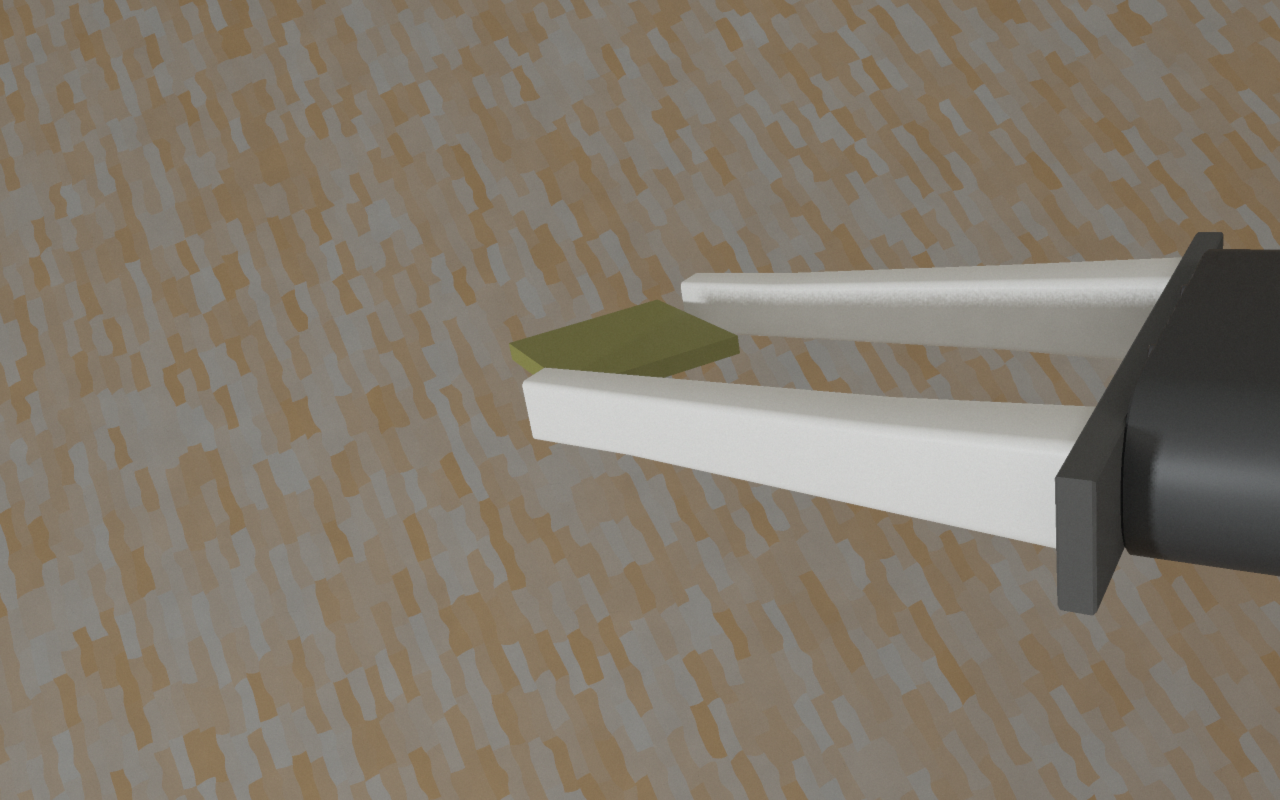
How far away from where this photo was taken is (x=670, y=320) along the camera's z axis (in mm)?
302

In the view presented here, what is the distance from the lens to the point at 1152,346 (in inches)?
8.07

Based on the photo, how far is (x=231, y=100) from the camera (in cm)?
165.4

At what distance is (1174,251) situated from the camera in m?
1.42

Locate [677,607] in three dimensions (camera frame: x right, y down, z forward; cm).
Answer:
(4.3, 24.0, 131.6)

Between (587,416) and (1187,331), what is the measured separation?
12.1 centimetres

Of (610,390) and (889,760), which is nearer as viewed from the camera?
(610,390)

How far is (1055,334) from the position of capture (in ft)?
0.88

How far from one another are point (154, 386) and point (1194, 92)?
1.42m

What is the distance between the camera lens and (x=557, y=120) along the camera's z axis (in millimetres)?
1583

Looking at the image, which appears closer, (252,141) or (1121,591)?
(1121,591)

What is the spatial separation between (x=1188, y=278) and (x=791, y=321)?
0.317ft

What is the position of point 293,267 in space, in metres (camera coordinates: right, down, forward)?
(-0.469, -0.179, 1.539)

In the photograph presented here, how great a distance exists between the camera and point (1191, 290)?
0.22 m

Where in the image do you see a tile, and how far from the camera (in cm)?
(629, 343), 29.0 cm

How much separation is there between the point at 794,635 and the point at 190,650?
2.346 feet

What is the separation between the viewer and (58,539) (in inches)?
56.19

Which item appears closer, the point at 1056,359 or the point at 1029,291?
the point at 1029,291
